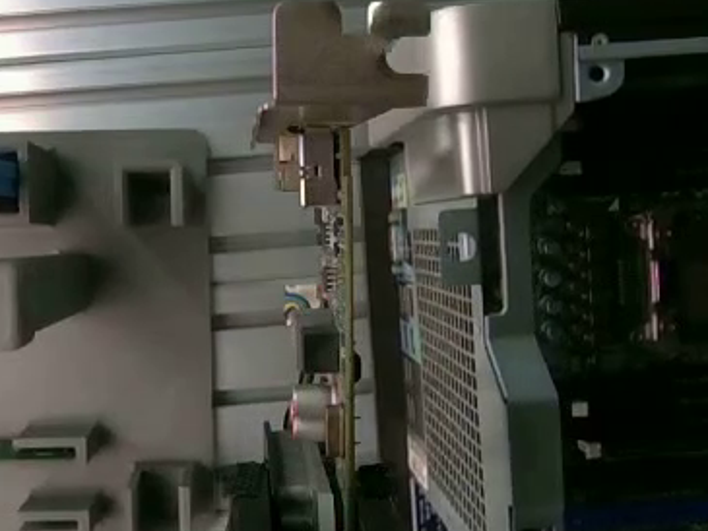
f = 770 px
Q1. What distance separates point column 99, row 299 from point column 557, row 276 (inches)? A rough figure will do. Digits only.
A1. 9

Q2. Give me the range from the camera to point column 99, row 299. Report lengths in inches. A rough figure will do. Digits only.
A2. 15

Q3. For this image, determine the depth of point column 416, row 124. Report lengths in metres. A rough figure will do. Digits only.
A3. 0.27

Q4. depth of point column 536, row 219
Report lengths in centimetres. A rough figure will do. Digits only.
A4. 39

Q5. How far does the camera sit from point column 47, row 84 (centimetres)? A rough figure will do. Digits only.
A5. 37

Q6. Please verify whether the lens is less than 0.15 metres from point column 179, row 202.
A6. No

